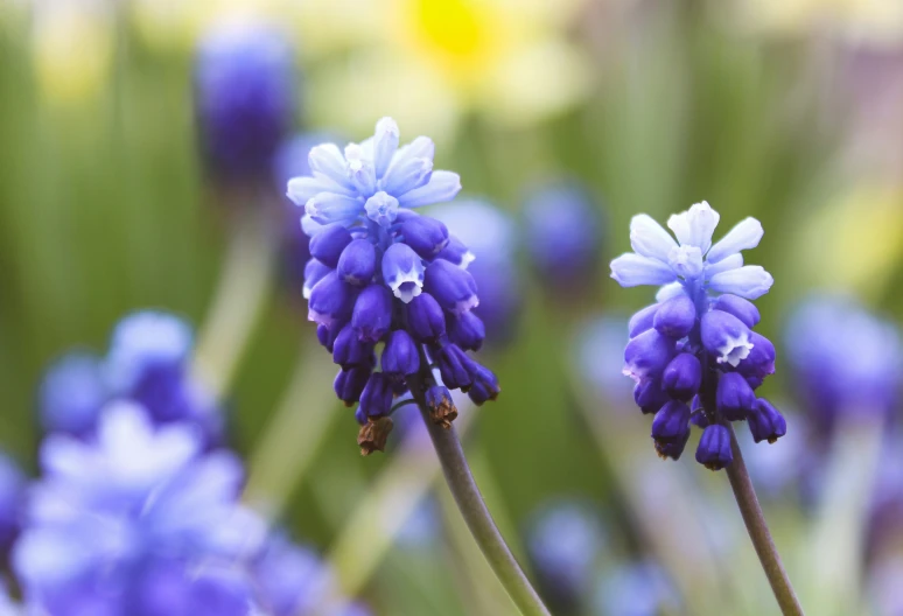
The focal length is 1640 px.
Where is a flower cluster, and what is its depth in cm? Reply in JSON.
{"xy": [390, 279], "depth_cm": 17.2}
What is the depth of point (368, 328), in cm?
17.1
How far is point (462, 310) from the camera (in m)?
0.179
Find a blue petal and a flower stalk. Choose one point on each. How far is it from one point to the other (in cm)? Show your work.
Blue petal: at (641, 271), depth ~ 16.8 cm
Flower stalk: at (476, 508), depth ~ 16.0 cm
Gap in the image plane ~ 2.9 cm
Depth gap = 16.8 - 16.0 = 0.8 cm
Distance = sqrt(gap in the image plane**2 + depth gap**2) = sqrt(2.9**2 + 0.8**2) = 3.0 cm
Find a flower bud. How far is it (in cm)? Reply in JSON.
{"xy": [403, 272], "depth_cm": 17.3}
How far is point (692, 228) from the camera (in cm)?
16.9
